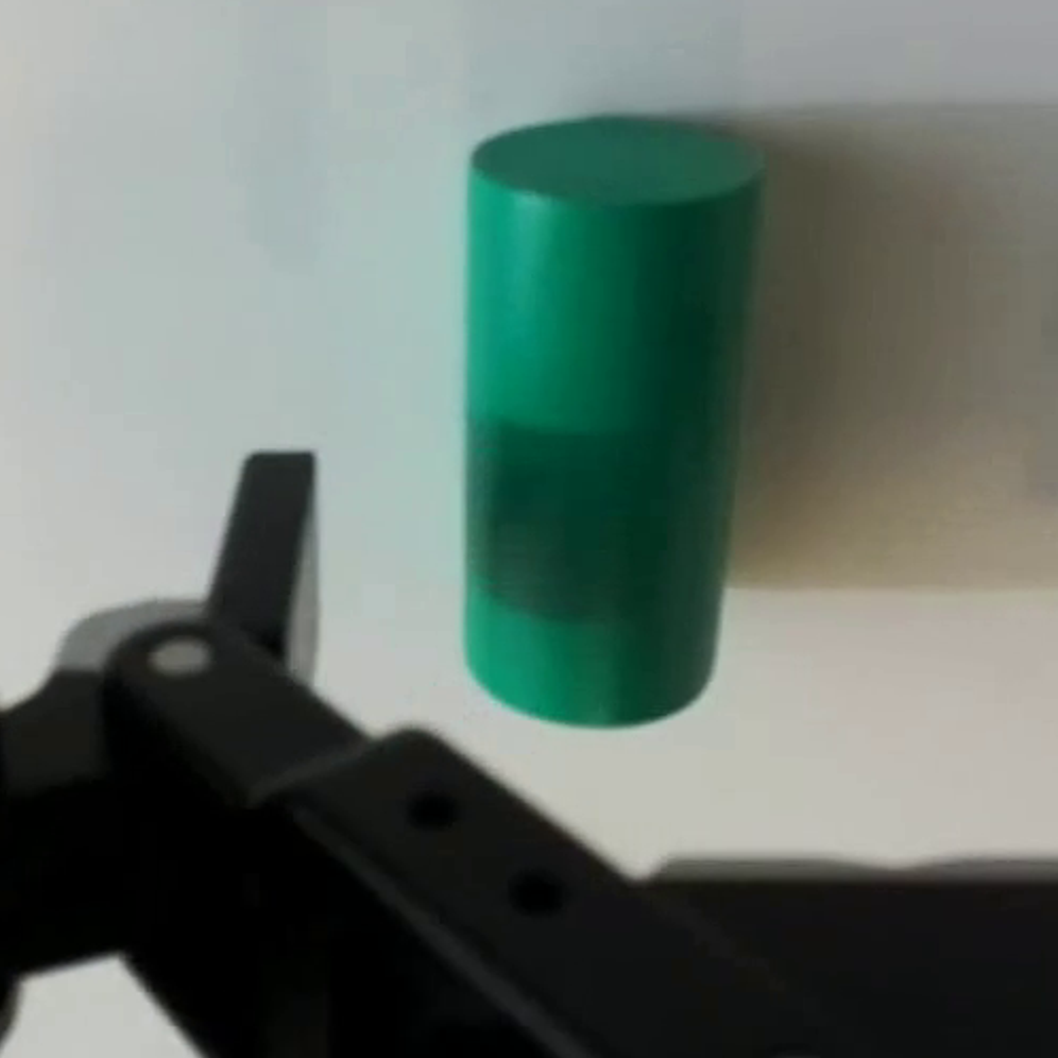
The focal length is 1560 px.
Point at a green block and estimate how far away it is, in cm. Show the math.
Pixel: (606, 428)
Endpoints: (563, 723), (622, 116)
Apparent span = sqrt((622 - 563)^2 + (723 - 116)^2) = 610 px
Real span ≈ 6.4 cm
Distance from the camera = focal length * real span / apparent span = 1560 * 6.4 / 610 = 16.4 cm
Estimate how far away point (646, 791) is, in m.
0.21
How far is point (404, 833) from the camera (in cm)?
9.1
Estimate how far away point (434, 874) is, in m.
0.09
